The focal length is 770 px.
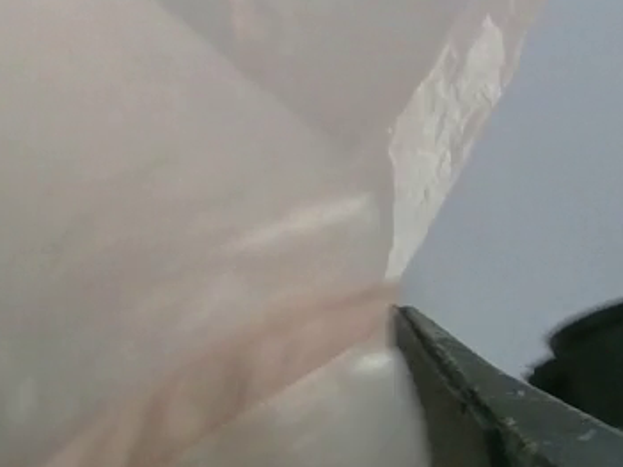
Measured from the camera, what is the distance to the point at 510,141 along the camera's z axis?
2.568 feet

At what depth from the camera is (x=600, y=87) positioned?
2.370 feet

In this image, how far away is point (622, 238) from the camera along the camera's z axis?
0.772m

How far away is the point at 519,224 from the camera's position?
0.815 m

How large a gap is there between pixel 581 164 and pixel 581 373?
36.1 centimetres

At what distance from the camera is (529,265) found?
827mm

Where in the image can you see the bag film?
(91,155)

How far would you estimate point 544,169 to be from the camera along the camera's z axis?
0.780 m

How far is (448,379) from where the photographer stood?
0.116 meters

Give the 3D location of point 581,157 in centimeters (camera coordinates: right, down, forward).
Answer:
(25.5, -7.3, 75.8)

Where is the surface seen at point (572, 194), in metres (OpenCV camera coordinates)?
(0.253, -0.038, 0.778)

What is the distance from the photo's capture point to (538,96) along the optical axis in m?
0.754
